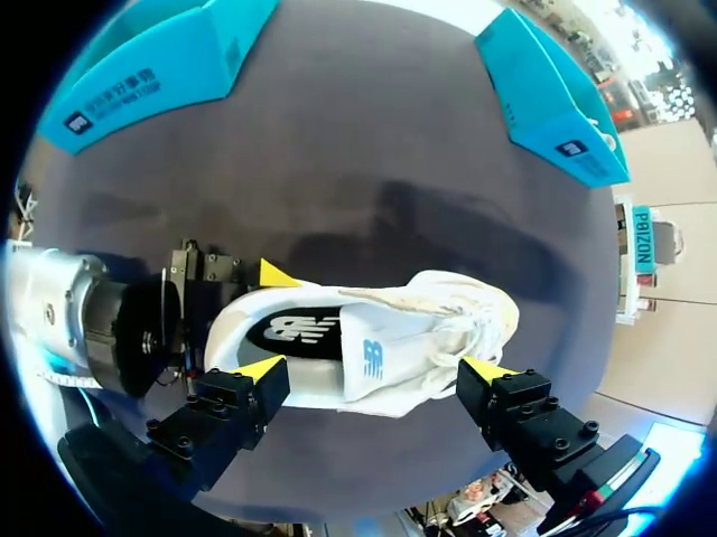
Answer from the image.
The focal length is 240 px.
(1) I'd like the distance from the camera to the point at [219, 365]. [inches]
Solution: 3.9 inches
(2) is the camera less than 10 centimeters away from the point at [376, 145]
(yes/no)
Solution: No
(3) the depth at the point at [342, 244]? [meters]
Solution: 0.225 meters
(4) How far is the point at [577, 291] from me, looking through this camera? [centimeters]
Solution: 36.2 centimeters
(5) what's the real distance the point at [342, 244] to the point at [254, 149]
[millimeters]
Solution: 139 millimeters
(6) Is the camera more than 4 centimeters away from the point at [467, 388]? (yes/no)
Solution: Yes
